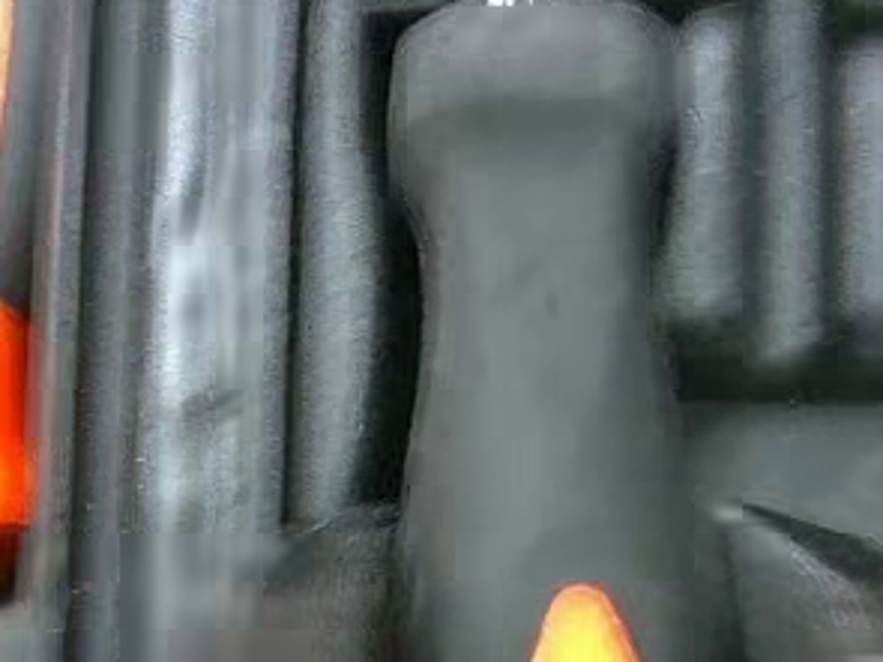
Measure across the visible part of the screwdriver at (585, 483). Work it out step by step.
True size ≈ 2.0 cm
Edges: (407, 491), (685, 480)
Size in pixels = √((685 − 407)² + (491 − 480)²) = 278 px
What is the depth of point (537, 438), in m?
0.082
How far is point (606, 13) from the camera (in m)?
0.091
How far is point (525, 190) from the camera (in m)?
0.087
